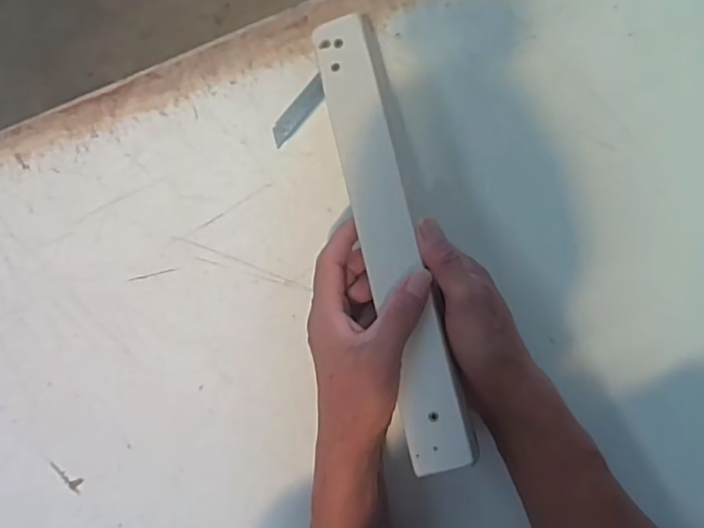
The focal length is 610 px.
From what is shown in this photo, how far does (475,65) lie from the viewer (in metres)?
0.535

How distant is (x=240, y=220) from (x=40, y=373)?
20.8 cm

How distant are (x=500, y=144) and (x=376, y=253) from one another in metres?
0.170

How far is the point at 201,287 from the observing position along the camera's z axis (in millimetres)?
529

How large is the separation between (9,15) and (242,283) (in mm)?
1662

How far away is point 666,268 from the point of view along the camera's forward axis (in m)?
0.491

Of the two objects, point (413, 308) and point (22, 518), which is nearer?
point (413, 308)

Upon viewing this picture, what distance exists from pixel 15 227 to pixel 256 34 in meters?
0.269

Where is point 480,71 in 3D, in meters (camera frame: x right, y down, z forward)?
(0.114, -0.170, 0.534)

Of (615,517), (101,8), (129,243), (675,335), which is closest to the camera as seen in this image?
(615,517)

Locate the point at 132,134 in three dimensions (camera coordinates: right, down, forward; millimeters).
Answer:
(-192, -114, 559)

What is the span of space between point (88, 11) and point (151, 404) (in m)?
1.590

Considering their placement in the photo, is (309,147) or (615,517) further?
(309,147)

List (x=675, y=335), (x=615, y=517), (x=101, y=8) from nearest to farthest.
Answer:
1. (x=615, y=517)
2. (x=675, y=335)
3. (x=101, y=8)

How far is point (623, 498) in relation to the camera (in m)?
0.408

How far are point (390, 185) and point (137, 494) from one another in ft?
1.063

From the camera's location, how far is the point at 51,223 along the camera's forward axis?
0.553 meters

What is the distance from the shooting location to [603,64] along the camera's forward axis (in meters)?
0.524

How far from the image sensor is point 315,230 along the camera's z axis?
1.724 ft

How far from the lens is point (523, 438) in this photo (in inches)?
16.66

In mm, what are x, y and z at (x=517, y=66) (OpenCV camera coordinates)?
(147, -175, 531)

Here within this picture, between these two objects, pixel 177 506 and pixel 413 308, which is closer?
pixel 413 308

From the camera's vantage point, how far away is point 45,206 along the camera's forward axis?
554 millimetres
